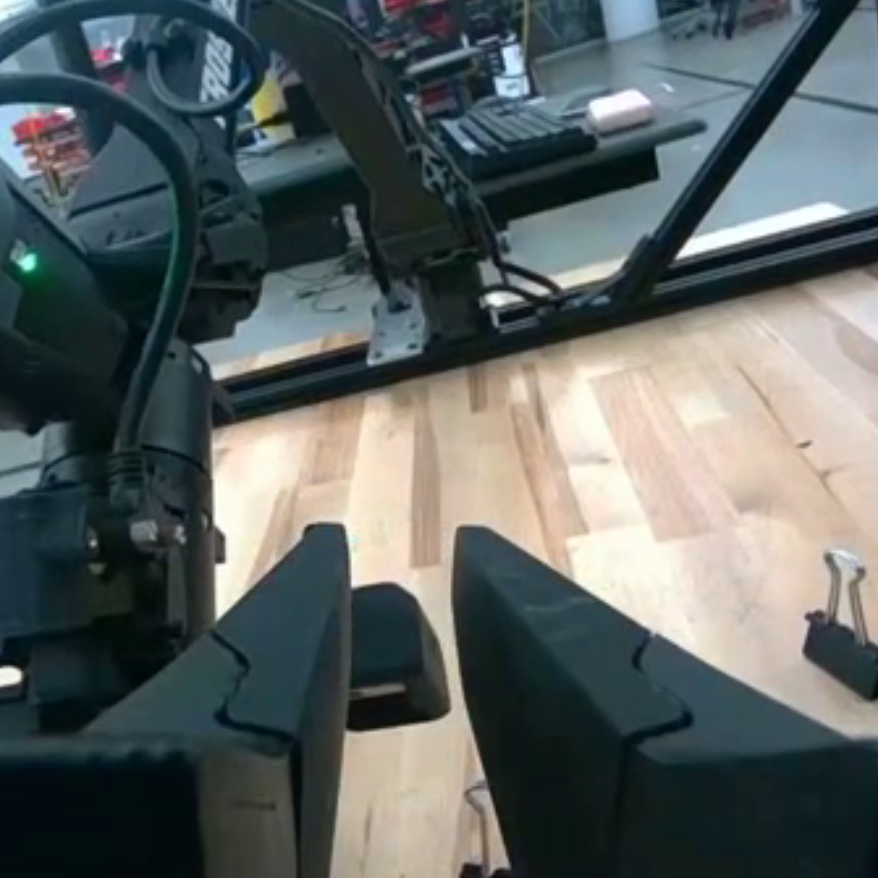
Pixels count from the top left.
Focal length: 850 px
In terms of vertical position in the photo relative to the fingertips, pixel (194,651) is further down.
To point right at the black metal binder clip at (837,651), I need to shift 18.7 cm right and 14.1 cm down.
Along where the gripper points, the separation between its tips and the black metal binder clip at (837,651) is 17.8 cm.
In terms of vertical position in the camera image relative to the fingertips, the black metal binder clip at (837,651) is further down.
